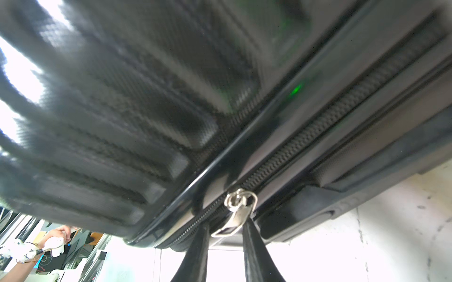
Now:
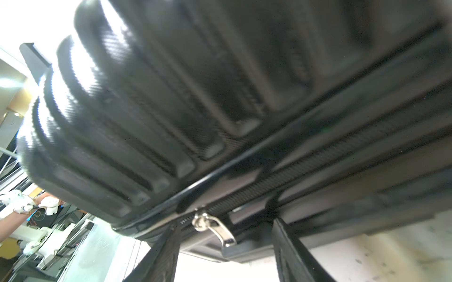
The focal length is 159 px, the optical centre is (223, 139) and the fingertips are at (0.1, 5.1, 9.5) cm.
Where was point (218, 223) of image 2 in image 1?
[254, 199]
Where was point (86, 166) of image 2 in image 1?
[74, 165]
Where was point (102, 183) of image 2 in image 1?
[101, 184]
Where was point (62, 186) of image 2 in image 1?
[48, 202]
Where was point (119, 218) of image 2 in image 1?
[131, 227]
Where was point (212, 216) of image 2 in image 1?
[248, 191]
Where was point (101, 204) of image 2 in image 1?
[105, 214]
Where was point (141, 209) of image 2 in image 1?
[156, 208]
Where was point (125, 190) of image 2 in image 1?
[133, 186]
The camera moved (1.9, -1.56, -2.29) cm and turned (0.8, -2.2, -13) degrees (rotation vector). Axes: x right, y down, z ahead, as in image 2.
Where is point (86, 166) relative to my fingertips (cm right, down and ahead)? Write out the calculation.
Same point in image 1: (74, 165)
Lens distortion: small
Corrected for the turn = (74, 165) rotated by (-0.8, 2.2, 13) degrees = (83, 134)
Parallax in y = 134 - 166 = -32 px
Pixels from centre = 134 - 139 = -5 px
Depth = (focal length × move down - pixels from centre × move ahead) / parallax = (159 × (-1.56) - (-5) × (-2.29)) / (-32) = (-248.04 - 11.45) / (-32) = -259.49 / (-32) = 8.1 cm
Right of the camera = (x - centre x) × depth / focal length = (86 - 223) × 8.1 / 159 = -7.0 cm
Down from the camera = (y - centre y) × depth / focal length = (166 - 139) × 8.1 / 159 = 1.4 cm
From the fingertips = (right, down, depth) - fingertips = (-7.0, 1.4, 8.1) - (0.1, 5.1, 9.5) = (-7.1, -3.7, -1.4) cm
Would closing now pinch that exact spot? no
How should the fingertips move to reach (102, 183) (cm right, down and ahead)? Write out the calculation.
Same point in image 1: (101, 184)
Lens distortion: small
Corrected for the turn = (101, 184) rotated by (-0.8, 2.2, 13) degrees = (103, 158)
Parallax in y = 158 - 183 = -25 px
Pixels from centre = 158 - 139 = 19 px
Depth = (focal length × move down - pixels from centre × move ahead) / parallax = (159 × (-1.56) - 19 × (-2.29)) / (-25) = (-248.04 - (-43.51)) / (-25) = -204.53 / (-25) = 8.2 cm
Right of the camera ≈ -6.3 cm
Down from the camera ≈ 2.1 cm
From the fingertips = (right, down, depth) - fingertips = (-6.3, 2.1, 8.2) - (0.1, 5.1, 9.5) = (-6.4, -3.0, -1.3) cm
Would closing now pinch that exact spot? no
